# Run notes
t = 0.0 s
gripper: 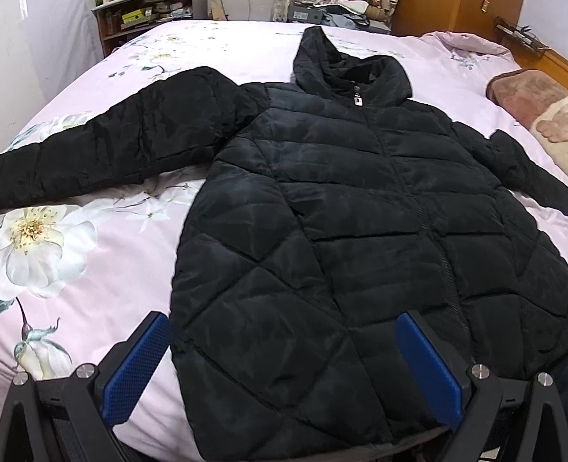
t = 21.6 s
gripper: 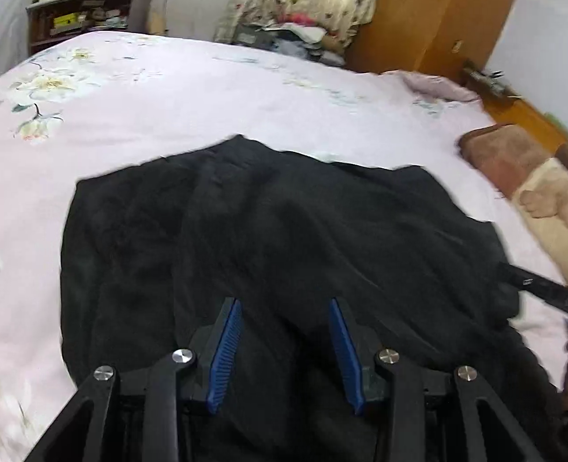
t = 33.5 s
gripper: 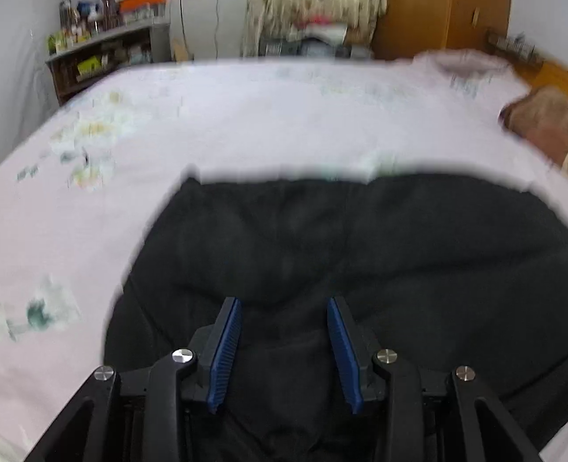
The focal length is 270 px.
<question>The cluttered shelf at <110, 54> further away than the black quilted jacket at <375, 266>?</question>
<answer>yep</answer>
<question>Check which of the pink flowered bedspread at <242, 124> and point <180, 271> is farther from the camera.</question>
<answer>the pink flowered bedspread at <242, 124></answer>
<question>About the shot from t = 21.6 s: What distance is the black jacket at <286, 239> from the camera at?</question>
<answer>around 6.1 inches</answer>
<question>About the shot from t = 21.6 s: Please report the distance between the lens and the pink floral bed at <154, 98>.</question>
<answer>around 14.4 inches</answer>
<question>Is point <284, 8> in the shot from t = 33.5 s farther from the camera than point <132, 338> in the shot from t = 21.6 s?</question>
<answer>yep</answer>
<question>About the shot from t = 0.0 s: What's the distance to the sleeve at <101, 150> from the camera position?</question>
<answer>around 11.0 inches</answer>
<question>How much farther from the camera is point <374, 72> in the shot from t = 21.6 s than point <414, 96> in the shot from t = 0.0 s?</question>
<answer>34.2 inches</answer>
